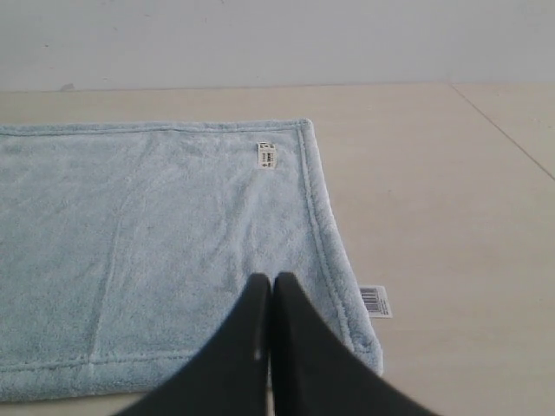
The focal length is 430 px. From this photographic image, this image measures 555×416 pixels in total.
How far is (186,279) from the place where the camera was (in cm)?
33.7

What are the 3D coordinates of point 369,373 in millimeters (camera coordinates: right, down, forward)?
(16, 31, 73)

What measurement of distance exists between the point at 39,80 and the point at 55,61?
0.139 feet

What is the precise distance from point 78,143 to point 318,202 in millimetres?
296

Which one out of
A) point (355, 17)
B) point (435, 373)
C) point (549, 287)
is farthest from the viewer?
point (355, 17)

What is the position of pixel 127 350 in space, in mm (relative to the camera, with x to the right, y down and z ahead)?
(-99, 106, 285)

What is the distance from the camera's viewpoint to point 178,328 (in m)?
0.300

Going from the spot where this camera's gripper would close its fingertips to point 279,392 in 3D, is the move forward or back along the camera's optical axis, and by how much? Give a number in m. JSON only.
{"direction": "back", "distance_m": 0.022}

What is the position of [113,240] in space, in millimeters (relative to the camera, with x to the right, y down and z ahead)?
(-141, 44, 371)

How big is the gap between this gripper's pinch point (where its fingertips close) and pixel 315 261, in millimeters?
239

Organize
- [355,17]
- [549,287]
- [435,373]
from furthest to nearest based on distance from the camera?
1. [355,17]
2. [549,287]
3. [435,373]

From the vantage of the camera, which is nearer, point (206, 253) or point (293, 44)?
point (206, 253)

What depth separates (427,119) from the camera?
58.1 cm

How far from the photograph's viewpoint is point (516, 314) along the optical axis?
323 millimetres

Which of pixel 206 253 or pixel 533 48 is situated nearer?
pixel 206 253

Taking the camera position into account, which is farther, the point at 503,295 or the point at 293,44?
the point at 293,44

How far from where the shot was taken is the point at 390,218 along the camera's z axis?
16.09 inches

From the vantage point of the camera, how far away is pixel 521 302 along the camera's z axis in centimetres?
33.2

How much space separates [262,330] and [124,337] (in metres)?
0.242

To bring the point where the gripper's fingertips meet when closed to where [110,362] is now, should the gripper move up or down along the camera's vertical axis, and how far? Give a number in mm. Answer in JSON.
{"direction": "down", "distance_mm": 80}

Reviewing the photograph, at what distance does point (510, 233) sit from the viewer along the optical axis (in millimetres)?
396

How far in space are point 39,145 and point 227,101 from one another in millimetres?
247

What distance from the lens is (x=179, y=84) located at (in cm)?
65.3

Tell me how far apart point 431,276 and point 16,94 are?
2.012ft

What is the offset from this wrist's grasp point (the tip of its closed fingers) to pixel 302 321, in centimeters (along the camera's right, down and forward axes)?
(0.6, -0.4, -3.1)

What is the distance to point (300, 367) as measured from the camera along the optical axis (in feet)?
0.238

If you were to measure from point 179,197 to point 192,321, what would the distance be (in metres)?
0.151
